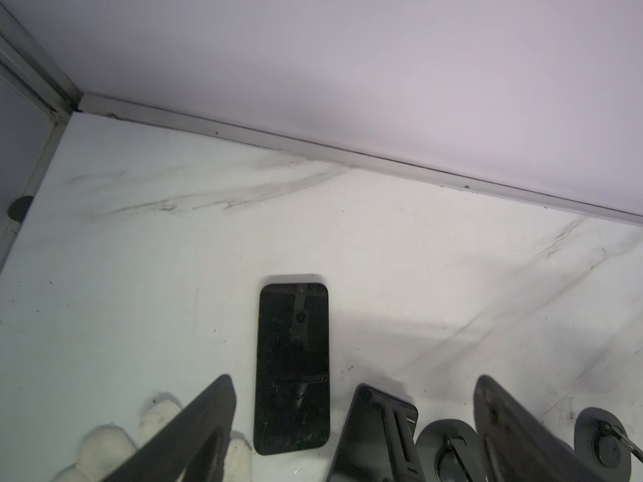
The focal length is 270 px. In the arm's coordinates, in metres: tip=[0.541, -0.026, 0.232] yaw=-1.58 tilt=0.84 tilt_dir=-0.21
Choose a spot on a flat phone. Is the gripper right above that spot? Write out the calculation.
Flat phone: pixel (292, 369)
Going straight down, the gripper lands at: (316, 360)
Gap right in the image ≈ -0.024 m
Gap up in the image ≈ -0.007 m
Image right, in the arm's axes = (cos(yaw), sin(yaw)) = (cos(-1.58), sin(-1.58)) = (-0.009, -1.000)
Image up, in the arm's axes = (-sin(yaw), cos(yaw)) = (1.000, -0.009)
Move = gap right * image right + gap up * image up = -0.024 * (-0.009, -1.000) + (-0.007) * (1.000, -0.009) = (-0.007, 0.024) m
Target = tip + move = (0.541, -0.026) + (-0.007, 0.024) = (0.534, -0.002) m
Length of the move = sqrt((-0.007)^2 + 0.024^2) = 0.025 m
Lined up (within 0.02 m)? 0.025 >= 0.02, so no
